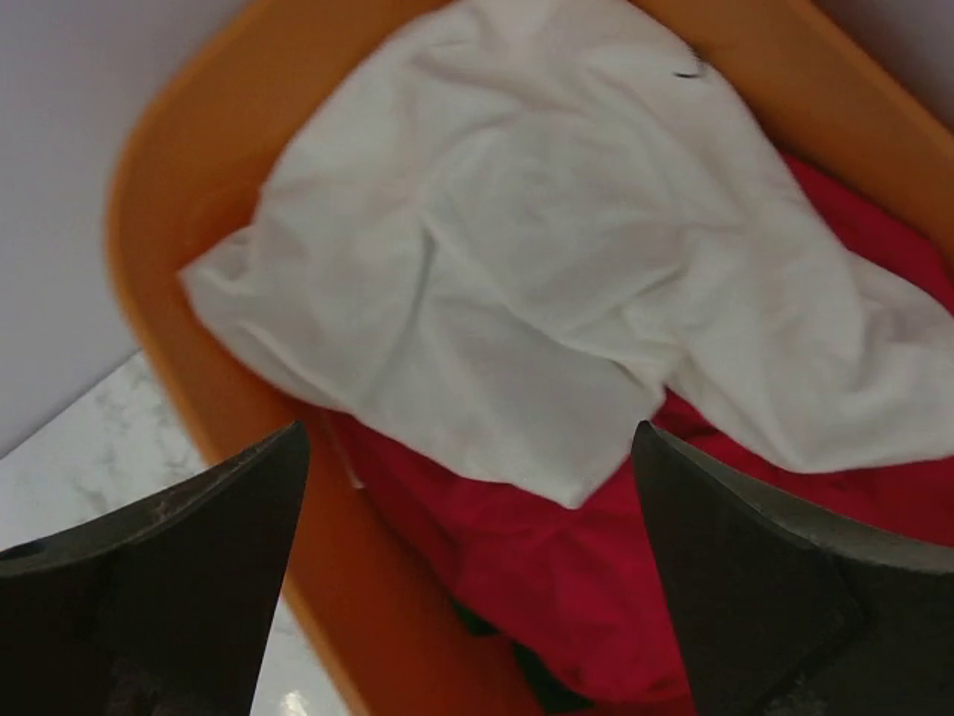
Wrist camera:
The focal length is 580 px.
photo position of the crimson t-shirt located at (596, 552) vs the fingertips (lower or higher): lower
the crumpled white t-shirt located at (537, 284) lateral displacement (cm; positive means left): -3.1
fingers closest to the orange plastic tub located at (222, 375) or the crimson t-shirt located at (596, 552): crimson t-shirt
